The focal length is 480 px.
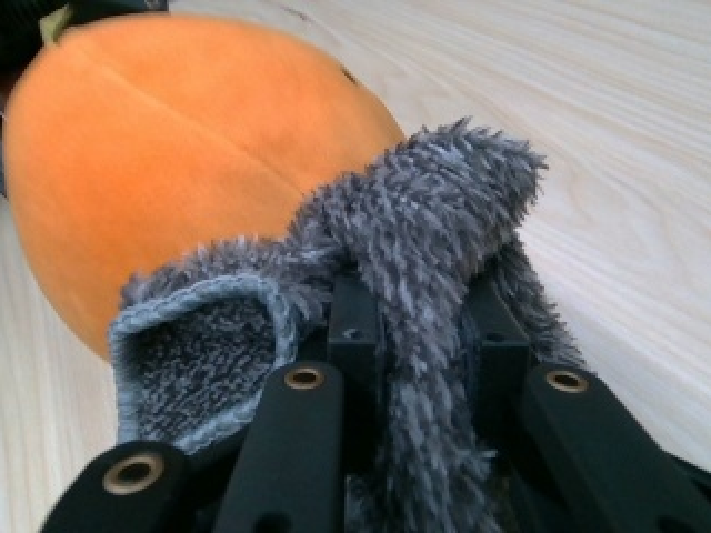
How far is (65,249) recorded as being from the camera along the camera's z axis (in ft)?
0.409

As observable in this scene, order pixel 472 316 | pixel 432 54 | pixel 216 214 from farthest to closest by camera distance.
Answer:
1. pixel 432 54
2. pixel 216 214
3. pixel 472 316

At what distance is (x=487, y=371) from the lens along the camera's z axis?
0.072m

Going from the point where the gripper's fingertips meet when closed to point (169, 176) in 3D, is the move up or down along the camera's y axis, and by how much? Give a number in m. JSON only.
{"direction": "up", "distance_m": 0.029}

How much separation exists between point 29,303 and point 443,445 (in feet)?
0.779

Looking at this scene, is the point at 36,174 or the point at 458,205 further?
the point at 36,174

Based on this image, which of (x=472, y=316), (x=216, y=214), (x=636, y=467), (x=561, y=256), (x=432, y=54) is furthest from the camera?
(x=432, y=54)

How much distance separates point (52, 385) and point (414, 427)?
7.26 inches

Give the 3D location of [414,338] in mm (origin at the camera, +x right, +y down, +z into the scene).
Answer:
(9, 11, 76)

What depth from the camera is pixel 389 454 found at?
72mm

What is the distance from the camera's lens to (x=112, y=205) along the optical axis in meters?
0.120

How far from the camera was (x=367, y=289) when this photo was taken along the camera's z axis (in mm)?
85

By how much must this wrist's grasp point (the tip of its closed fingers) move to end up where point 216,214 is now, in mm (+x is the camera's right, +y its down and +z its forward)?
(-44, -19, 7)

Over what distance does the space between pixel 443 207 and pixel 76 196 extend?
0.092 m

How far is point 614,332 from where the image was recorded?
15.3 centimetres

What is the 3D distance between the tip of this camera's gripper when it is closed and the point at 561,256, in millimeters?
93

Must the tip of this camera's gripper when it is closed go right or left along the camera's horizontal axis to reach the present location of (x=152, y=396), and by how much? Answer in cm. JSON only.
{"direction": "left", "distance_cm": 4.7}

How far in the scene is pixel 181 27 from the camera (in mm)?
133

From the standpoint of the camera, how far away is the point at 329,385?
0.218 ft

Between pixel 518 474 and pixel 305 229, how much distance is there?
0.184ft

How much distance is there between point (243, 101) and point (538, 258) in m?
0.118

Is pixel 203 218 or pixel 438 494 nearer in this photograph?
pixel 438 494

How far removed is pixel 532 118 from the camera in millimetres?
232

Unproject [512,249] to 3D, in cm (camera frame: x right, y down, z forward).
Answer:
(3.1, -0.3, 9.6)

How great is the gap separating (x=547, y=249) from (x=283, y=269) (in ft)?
0.407

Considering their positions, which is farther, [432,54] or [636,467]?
[432,54]

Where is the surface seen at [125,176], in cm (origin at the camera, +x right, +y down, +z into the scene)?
(-5.6, -2.2, 11.9)
